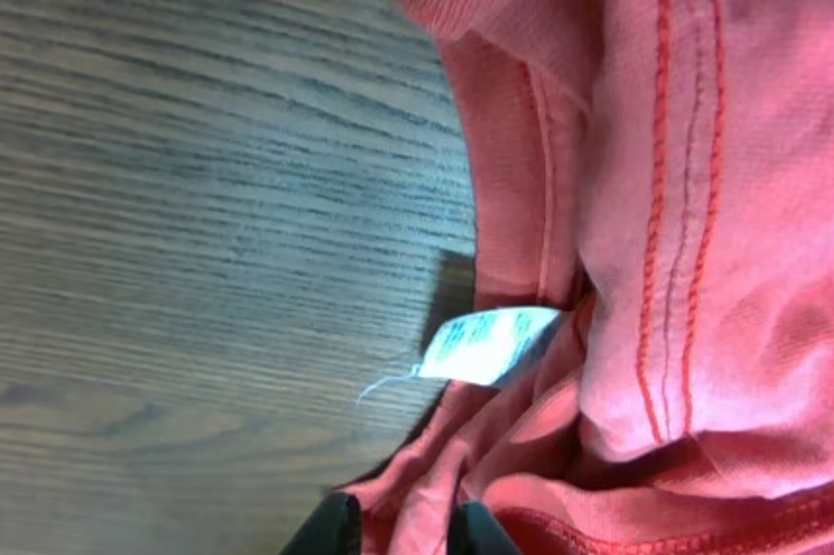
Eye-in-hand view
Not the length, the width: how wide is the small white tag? 2.9 cm.
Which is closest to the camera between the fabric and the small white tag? The fabric.
